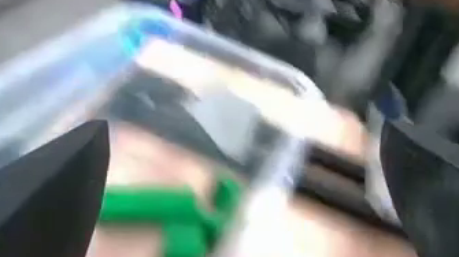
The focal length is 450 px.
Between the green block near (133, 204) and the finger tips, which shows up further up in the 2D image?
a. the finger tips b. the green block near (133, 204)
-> a
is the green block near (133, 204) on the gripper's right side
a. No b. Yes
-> a
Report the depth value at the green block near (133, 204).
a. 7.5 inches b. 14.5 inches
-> b
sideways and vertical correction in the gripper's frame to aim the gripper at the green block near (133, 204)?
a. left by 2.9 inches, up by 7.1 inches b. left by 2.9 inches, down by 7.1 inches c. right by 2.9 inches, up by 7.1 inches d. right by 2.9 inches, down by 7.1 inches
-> b
